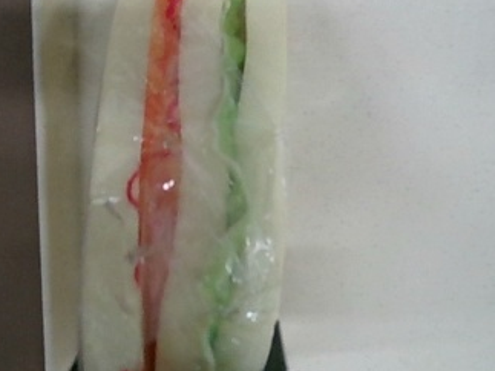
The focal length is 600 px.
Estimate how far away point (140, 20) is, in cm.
15.2
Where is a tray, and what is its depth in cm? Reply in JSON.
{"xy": [462, 89], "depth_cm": 21.0}
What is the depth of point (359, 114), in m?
0.210
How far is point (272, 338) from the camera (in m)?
0.131
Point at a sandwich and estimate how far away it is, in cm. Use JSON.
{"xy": [187, 198], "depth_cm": 13.1}
